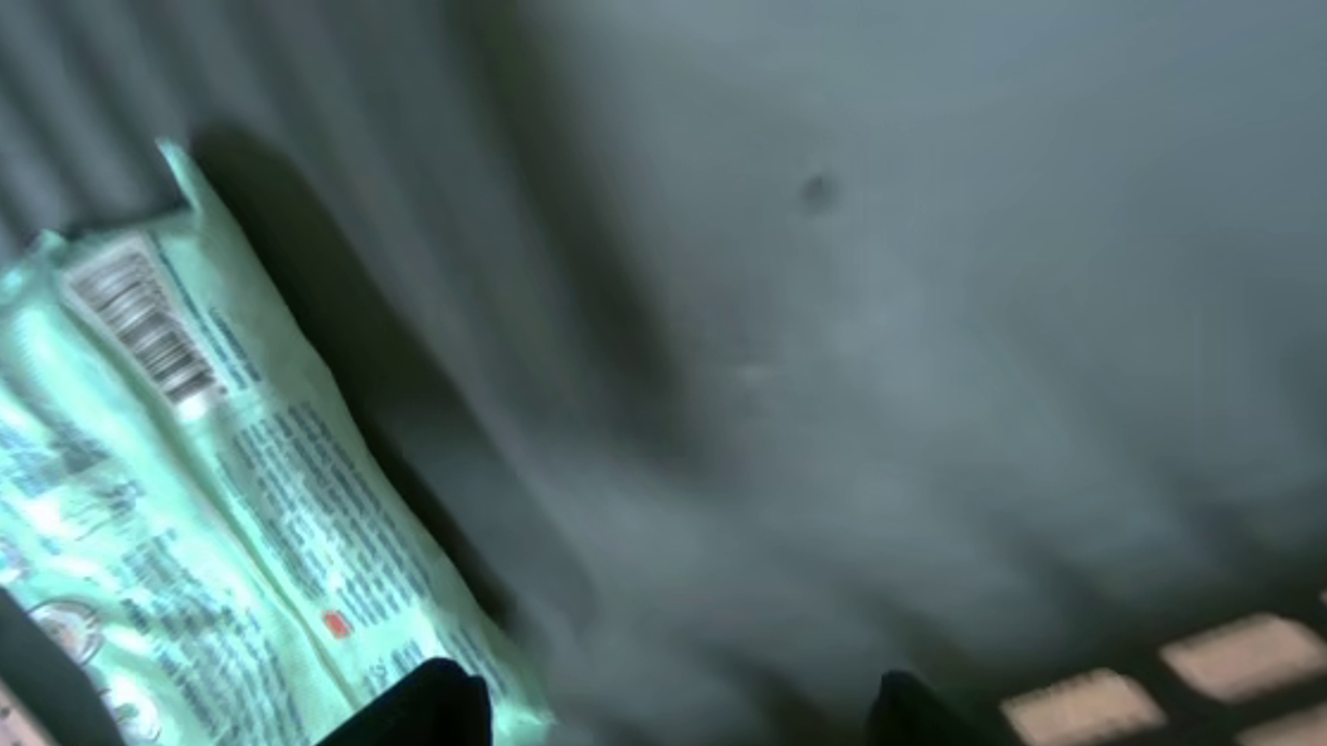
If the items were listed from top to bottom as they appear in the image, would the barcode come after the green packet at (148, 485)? No
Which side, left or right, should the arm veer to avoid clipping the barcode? Right
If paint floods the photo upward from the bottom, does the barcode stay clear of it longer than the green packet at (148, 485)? Yes
